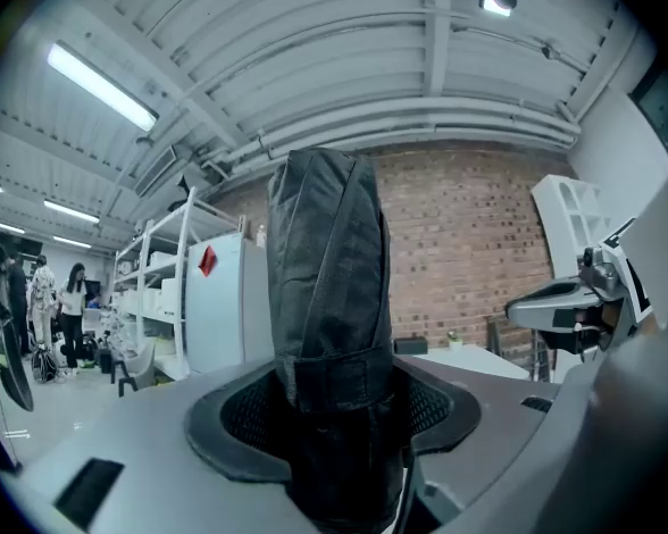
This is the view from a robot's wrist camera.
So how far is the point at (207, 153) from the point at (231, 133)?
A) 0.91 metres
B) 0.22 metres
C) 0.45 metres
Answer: C
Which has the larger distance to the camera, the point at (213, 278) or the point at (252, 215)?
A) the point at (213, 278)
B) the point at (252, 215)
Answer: B
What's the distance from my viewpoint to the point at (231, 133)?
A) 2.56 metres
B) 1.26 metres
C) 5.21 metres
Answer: B
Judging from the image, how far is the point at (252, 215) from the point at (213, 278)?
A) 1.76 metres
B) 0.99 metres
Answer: B
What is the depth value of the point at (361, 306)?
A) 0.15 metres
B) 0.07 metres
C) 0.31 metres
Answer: B
